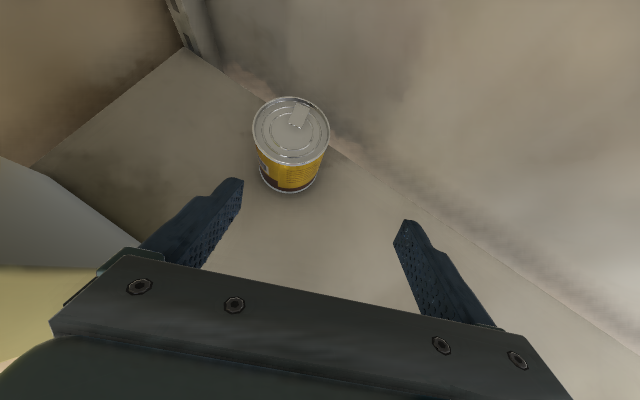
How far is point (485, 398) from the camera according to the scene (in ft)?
0.167

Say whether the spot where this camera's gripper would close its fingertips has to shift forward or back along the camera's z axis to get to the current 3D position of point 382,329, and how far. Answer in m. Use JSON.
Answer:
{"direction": "back", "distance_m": 0.093}

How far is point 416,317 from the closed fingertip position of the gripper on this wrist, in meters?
0.093

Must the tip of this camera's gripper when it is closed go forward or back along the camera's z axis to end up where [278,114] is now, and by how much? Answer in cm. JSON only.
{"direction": "forward", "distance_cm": 7.3}

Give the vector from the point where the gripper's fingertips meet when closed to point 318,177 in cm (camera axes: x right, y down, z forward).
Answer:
(-0.3, -3.6, 14.4)

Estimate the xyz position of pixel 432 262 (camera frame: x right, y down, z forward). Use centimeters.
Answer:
(5.3, 3.0, 11.6)

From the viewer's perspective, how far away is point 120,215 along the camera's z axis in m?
0.250

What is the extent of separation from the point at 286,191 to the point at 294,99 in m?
0.099

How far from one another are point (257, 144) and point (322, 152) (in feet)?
0.185

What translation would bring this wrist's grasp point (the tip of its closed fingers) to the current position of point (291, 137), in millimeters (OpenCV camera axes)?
(-27, -65, 69)

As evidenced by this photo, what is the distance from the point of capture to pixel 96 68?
280 mm

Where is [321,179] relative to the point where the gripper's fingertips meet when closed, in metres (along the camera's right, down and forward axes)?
(0.000, -0.033, 0.144)

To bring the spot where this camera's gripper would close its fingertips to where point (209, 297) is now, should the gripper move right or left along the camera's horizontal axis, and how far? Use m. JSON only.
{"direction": "left", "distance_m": 0.027}

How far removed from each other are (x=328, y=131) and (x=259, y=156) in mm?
69

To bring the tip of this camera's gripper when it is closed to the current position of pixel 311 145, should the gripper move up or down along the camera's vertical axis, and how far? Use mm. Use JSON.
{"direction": "up", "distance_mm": 58}

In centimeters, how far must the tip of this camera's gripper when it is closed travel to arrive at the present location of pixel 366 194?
15.8

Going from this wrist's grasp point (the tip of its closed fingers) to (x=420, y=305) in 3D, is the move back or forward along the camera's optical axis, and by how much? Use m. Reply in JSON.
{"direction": "back", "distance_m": 0.038}

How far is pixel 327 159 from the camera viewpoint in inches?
12.03

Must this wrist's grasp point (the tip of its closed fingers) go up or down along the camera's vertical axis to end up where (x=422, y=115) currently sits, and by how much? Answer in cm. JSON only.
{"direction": "up", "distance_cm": 8.9}

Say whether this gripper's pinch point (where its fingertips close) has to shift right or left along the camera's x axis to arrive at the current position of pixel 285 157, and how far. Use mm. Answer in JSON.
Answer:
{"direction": "left", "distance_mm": 32}
